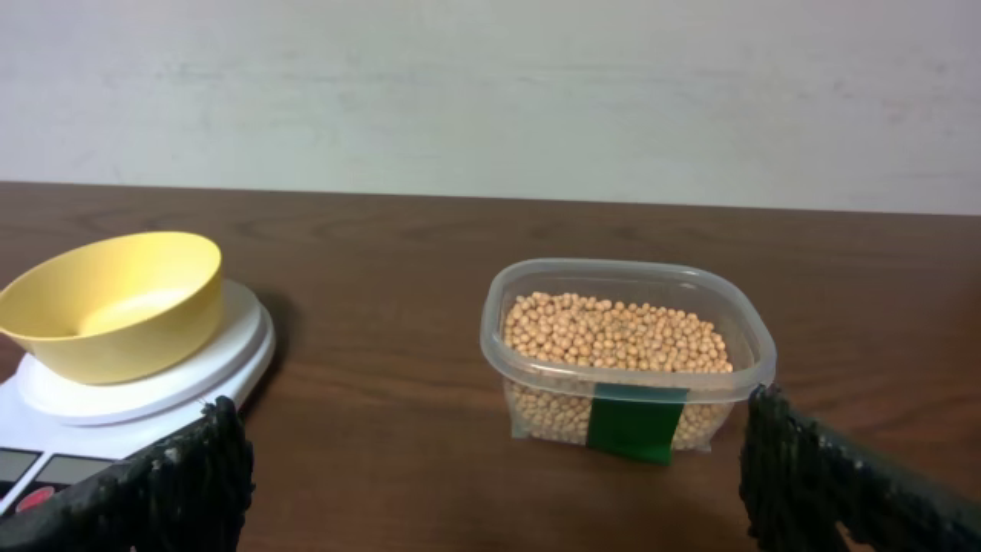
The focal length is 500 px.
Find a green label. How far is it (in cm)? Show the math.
Position in the image: (632, 423)
Opposite edges: (590, 412), (676, 427)
Apparent span = √((676 − 590)² + (427 − 412)²) = 87 px
True span ≈ 4.7 cm
Depth = focal length × true span / apparent span = 500 × 4.7 / 87 = 27.0 cm
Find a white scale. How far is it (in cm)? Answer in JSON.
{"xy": [77, 427], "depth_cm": 28.5}
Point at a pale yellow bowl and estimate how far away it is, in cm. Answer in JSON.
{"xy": [111, 312], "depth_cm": 33.5}
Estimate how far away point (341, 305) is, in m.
0.433
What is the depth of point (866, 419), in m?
0.309
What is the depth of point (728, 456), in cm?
29.0
